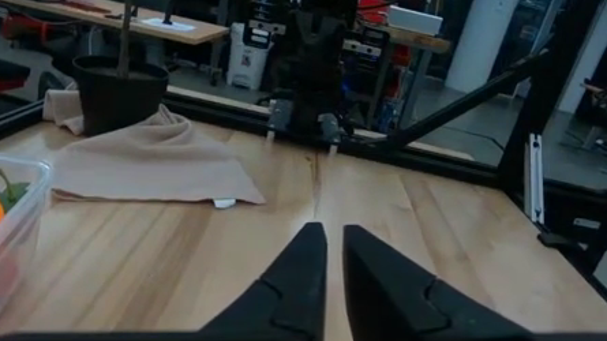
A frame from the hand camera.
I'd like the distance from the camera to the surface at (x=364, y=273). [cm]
8.5 centimeters
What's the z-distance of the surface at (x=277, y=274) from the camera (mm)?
78 millimeters
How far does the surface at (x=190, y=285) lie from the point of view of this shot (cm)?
35.7 centimeters
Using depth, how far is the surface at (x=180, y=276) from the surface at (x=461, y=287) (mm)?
283 millimeters
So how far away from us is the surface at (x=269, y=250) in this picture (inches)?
17.2 inches
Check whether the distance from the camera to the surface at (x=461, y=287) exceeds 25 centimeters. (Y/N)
Y
